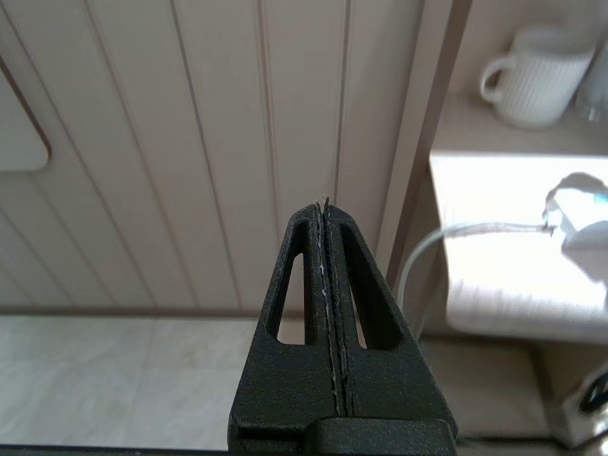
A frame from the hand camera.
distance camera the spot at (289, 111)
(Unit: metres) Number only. 0.68
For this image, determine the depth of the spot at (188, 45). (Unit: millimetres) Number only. 601
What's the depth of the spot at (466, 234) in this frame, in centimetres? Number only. 44
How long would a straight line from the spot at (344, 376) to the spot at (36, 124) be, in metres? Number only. 0.80
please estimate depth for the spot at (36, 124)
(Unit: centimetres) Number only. 69
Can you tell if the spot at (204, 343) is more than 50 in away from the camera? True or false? False.
